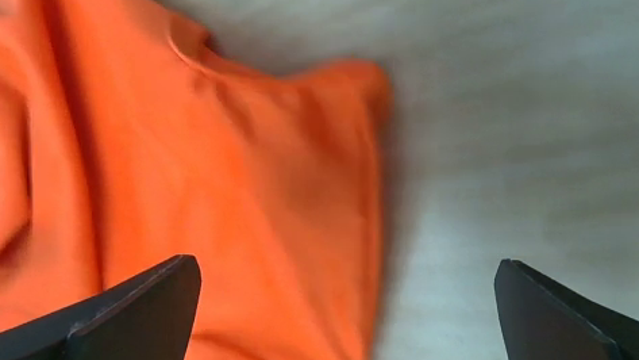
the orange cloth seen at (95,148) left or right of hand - Left.
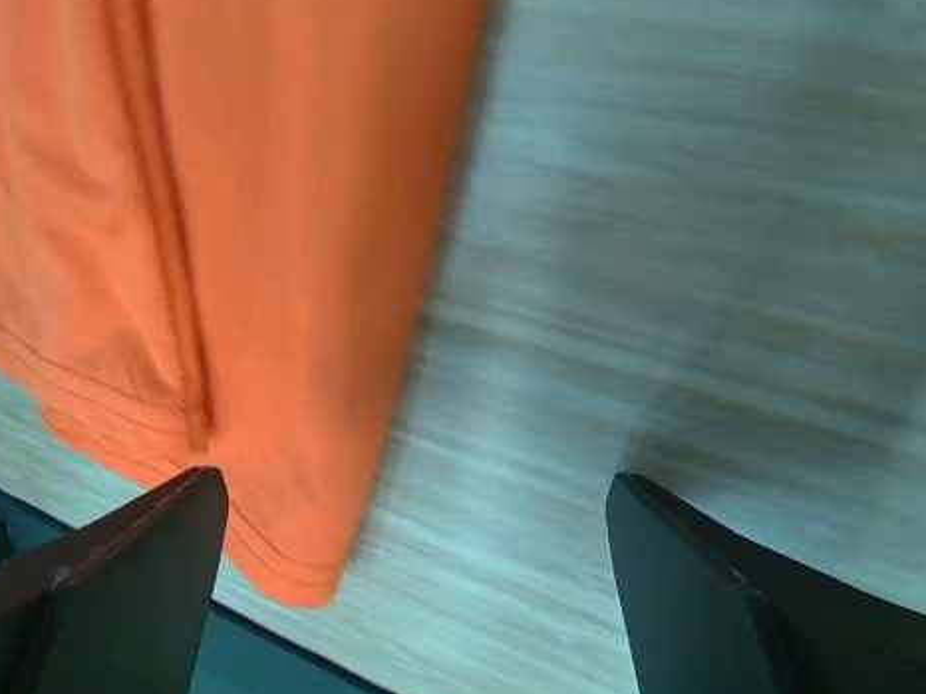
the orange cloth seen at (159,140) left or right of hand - Left.
